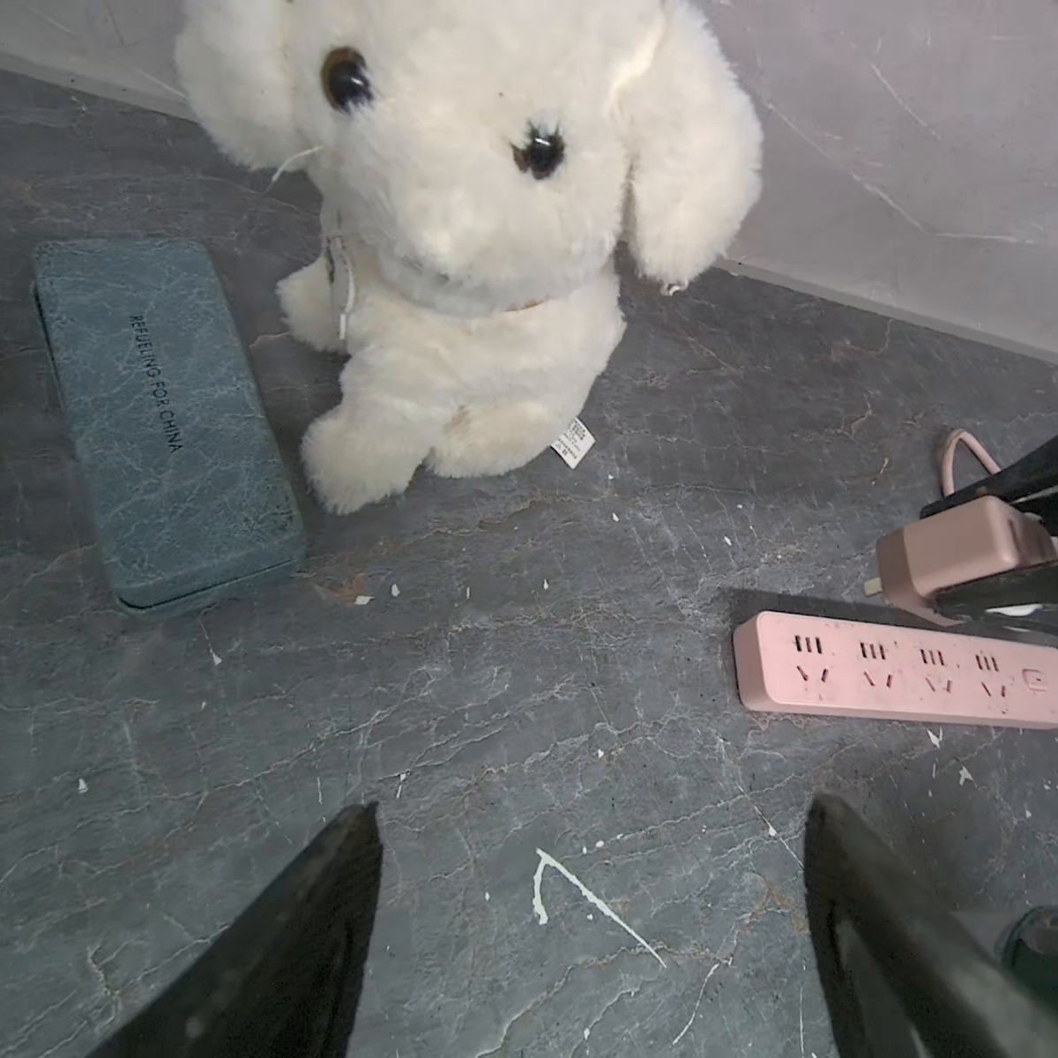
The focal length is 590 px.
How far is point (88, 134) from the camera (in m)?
0.322
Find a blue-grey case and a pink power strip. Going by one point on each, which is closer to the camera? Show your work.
Blue-grey case: pixel (197, 516), depth ≈ 22.7 cm
Pink power strip: pixel (819, 666), depth ≈ 30.6 cm
Depths: 22.7 < 30.6
Closer: blue-grey case
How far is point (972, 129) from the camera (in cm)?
43.7
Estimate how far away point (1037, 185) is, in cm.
48.0
